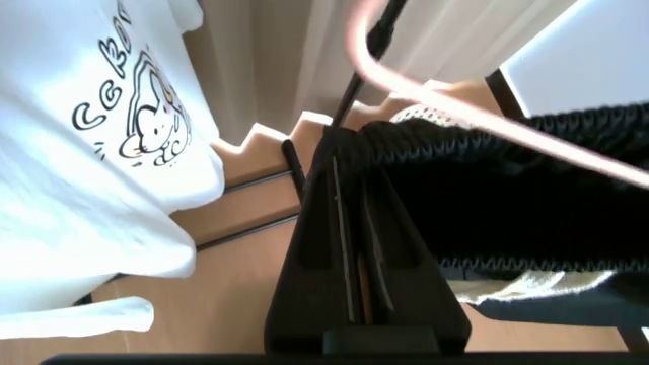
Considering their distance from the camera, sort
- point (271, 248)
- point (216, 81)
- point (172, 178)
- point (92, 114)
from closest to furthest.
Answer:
1. point (92, 114)
2. point (172, 178)
3. point (216, 81)
4. point (271, 248)

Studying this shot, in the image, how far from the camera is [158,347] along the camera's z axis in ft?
3.29

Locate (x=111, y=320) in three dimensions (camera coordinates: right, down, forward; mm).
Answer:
(-213, 141, 334)

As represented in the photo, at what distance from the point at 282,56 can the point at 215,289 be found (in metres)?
0.74

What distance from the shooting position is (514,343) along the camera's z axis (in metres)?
1.17

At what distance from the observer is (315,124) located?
4.255ft

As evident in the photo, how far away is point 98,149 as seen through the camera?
380 mm

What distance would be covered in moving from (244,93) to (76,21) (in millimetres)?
680

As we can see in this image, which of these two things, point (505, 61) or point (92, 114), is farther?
point (505, 61)

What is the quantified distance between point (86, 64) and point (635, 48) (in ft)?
4.57

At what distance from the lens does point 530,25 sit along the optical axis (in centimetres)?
116.5

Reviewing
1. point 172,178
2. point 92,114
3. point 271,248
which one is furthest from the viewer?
point 271,248

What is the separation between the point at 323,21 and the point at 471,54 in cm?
73.5

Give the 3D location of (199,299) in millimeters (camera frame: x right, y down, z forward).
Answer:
(-385, 374, 1055)

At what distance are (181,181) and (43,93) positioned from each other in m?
0.35

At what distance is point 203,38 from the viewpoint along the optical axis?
0.64 metres

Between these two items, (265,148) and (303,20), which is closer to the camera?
(303,20)

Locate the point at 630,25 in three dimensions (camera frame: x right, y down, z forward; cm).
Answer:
(94.8, -47.9, 99.3)

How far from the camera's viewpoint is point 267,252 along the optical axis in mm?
1111

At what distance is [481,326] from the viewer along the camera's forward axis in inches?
46.26

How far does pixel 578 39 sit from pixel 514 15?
11.58 inches

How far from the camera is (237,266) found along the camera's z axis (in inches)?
42.76
